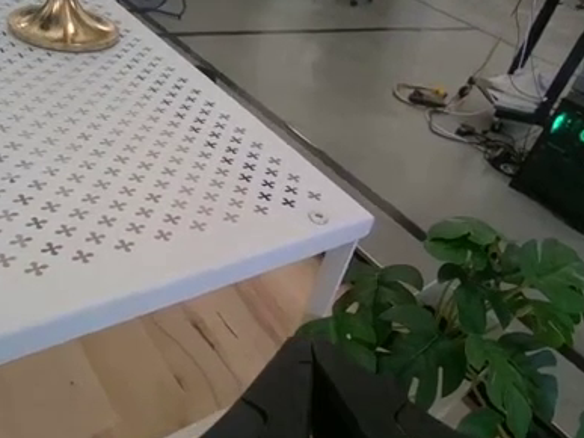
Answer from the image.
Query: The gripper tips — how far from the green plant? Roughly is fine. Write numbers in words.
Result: Nineteen centimetres
